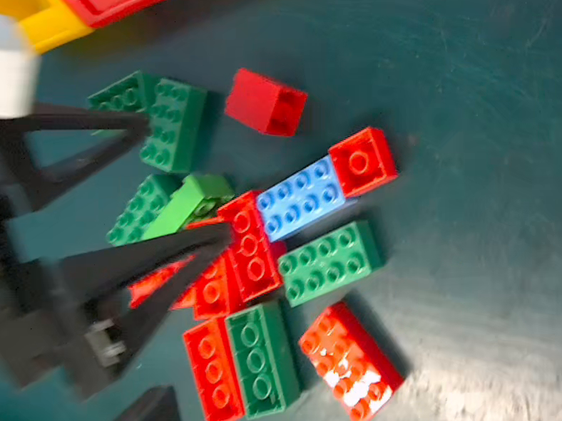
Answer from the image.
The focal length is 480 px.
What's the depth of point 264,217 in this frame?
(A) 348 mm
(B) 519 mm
(A) 348 mm
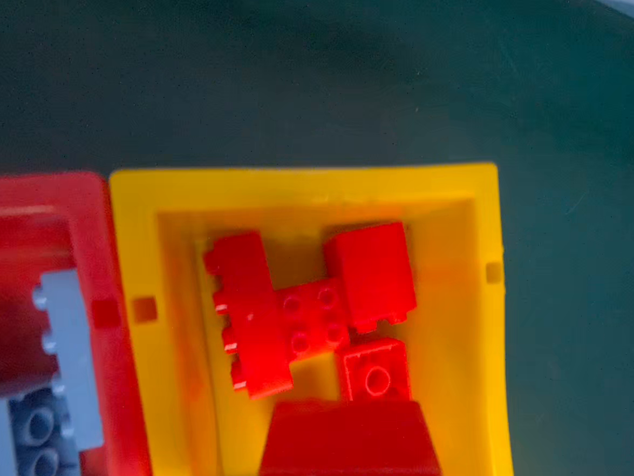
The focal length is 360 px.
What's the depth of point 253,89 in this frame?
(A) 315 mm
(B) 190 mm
(B) 190 mm
